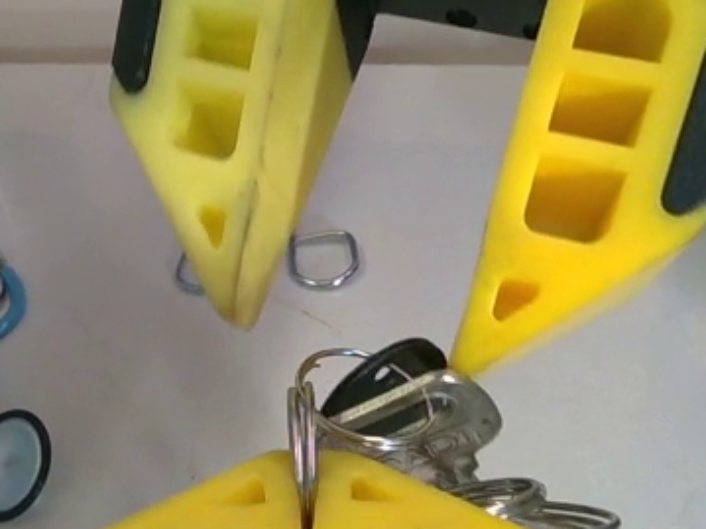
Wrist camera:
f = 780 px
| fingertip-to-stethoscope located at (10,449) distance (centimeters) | 28.7 |
